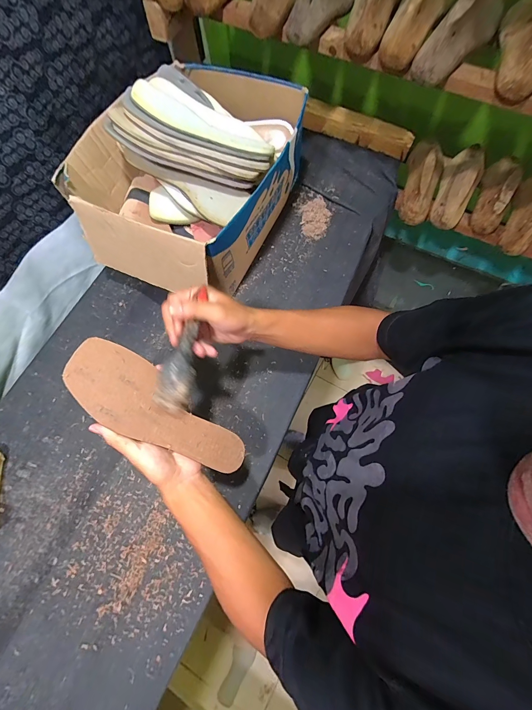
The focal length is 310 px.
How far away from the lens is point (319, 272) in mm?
615

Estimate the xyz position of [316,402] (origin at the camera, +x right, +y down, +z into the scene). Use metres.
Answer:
(0.221, 0.211, 1.363)

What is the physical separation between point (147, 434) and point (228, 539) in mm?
157

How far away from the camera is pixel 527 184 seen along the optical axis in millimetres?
678

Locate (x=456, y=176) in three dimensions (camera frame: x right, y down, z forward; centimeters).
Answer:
(41.1, -38.5, 66.6)

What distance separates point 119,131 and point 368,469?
1.962 ft

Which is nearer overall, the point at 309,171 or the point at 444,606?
the point at 444,606

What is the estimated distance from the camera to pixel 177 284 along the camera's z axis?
0.515 metres

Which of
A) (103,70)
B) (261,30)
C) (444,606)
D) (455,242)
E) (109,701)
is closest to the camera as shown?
(444,606)

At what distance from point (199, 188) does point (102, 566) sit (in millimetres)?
618

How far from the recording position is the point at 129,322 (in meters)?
0.593

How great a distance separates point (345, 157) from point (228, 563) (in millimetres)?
809

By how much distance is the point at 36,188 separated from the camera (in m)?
0.629

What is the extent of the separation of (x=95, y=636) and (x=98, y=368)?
15.56 inches

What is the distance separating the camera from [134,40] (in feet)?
2.226

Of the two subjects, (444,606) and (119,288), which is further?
(119,288)

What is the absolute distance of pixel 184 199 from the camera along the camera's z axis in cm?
54.3

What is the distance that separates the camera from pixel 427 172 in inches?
24.54

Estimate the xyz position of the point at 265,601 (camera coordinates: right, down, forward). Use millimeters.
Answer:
(0, 279, 349)

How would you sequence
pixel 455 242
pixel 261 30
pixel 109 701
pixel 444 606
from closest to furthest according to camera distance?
pixel 444 606
pixel 109 701
pixel 261 30
pixel 455 242

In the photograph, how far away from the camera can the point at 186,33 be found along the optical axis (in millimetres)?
641

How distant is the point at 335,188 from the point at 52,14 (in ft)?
1.915

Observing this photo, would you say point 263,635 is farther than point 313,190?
No
